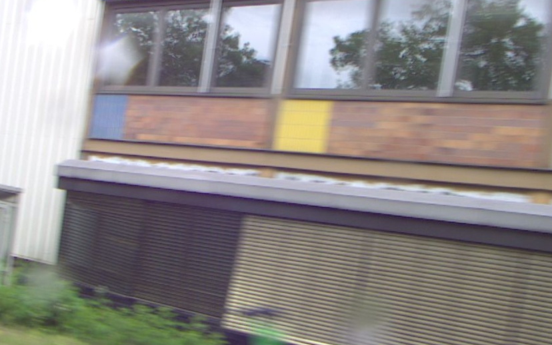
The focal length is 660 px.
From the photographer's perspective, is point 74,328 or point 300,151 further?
point 300,151

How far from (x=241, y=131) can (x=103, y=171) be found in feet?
10.3

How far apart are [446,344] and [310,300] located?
241 centimetres

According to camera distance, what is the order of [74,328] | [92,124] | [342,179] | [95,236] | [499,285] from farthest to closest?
[92,124] → [95,236] → [342,179] → [499,285] → [74,328]

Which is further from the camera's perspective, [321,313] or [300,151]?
[300,151]

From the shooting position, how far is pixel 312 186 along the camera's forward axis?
1167 cm

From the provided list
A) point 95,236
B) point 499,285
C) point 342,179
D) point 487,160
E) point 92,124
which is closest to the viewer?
point 499,285

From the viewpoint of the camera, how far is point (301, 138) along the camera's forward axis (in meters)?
12.6

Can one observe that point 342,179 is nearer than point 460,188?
No

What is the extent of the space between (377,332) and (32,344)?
5.51 m

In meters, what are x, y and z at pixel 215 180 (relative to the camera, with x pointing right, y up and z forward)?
(-1.17, -0.15, 12.64)

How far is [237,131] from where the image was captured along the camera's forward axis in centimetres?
1338

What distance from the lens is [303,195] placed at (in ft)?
38.1

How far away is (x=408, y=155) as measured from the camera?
11.5m

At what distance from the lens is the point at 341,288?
11.1 m

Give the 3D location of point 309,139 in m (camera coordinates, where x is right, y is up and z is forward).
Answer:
(0.62, 0.56, 12.54)

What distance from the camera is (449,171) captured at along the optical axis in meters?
11.2

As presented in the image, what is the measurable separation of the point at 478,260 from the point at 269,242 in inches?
145

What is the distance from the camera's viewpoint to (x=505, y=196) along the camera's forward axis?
35.4 feet

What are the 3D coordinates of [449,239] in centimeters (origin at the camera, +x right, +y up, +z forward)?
(271, -102, 1043)

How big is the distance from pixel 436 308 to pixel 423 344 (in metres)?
0.59

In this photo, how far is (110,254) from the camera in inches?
632

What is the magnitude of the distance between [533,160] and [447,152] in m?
1.34
